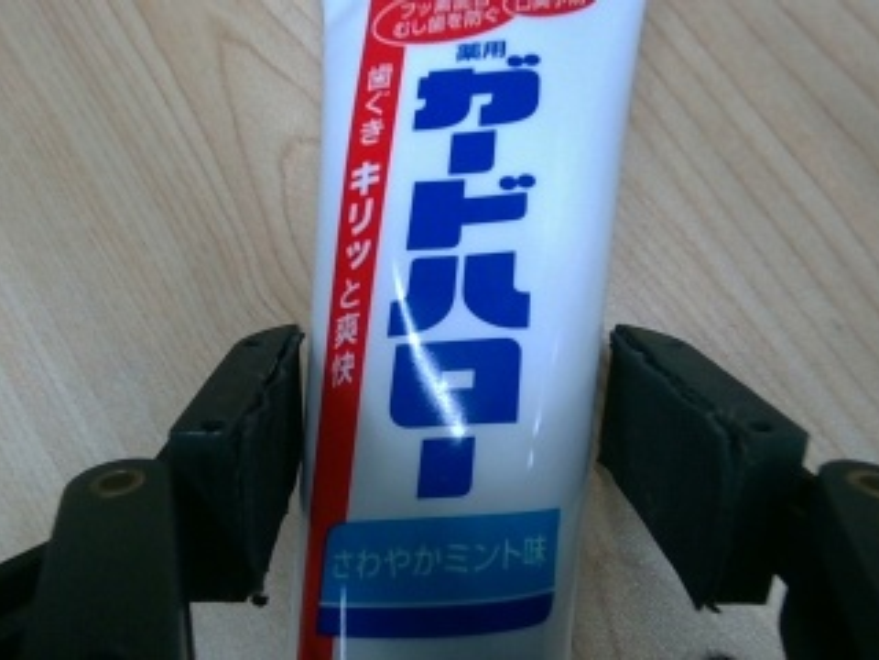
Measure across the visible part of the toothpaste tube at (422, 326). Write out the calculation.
Actual size ≈ 3.8 cm
Edges: (316, 322), (601, 335)
Apparent size = √((601 − 316)² + (335 − 322)²) = 285 px
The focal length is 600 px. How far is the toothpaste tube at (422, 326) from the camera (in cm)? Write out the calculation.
Distance = focal length × actual size / apparent size = 600 × 3.8 / 285 = 8.0 cm
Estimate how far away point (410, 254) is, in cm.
8.1
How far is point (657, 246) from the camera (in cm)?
11.2
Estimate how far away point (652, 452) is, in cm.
7.9
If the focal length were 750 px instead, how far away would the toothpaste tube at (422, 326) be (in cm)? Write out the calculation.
Distance = focal length × actual size / apparent size = 750 × 3.8 / 285 = 10.0 cm
